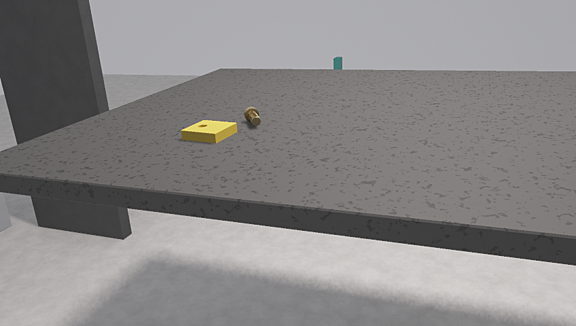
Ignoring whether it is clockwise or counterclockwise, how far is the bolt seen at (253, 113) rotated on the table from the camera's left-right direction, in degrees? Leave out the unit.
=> 77
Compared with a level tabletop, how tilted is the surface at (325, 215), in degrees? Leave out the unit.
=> 90
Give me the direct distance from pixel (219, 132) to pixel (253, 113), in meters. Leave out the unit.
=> 0.093
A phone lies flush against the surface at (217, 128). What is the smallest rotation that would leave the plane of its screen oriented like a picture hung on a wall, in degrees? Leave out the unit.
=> 89
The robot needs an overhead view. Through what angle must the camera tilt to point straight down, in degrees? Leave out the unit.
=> 70
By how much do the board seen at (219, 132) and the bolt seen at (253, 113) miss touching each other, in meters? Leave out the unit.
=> 0.026
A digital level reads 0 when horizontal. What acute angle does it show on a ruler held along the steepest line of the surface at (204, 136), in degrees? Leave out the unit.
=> 90
